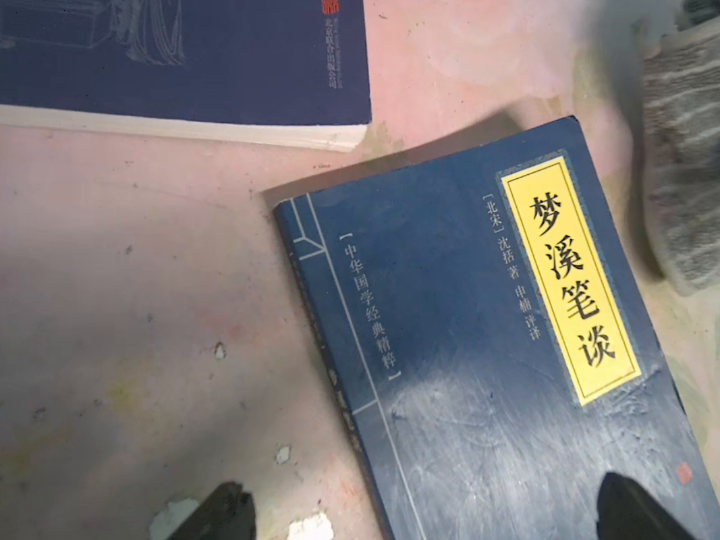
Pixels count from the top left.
Measured from the fingertips, the book at (500, 372) is 7.3 cm away.
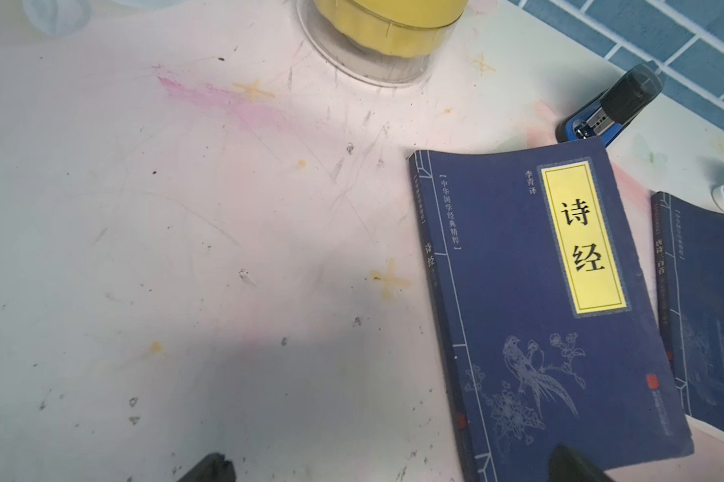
Measured from the fingertips, the cover at (551, 346) is 13.2 cm away.
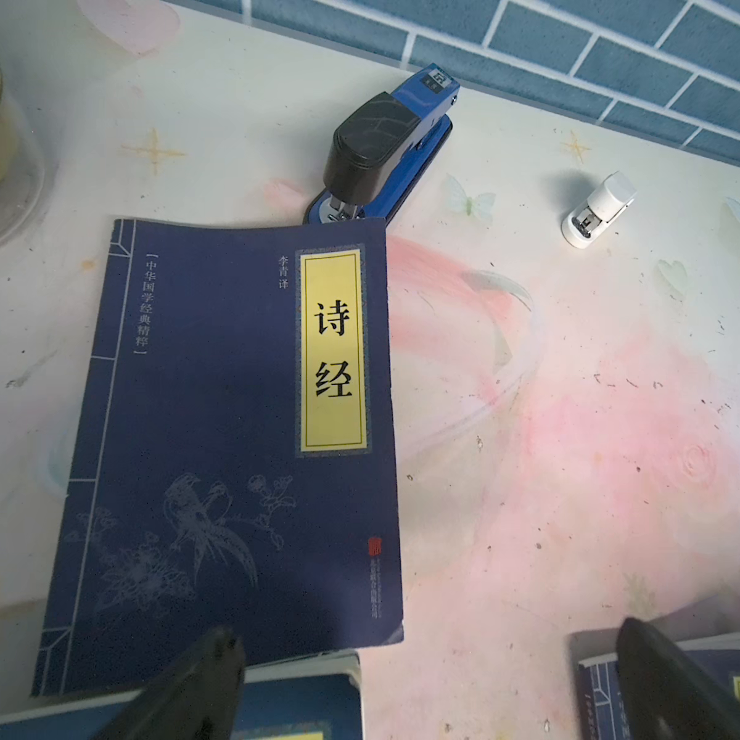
Measured from the fingertips, the blue stapler at (390, 137) is 20.5 cm away.
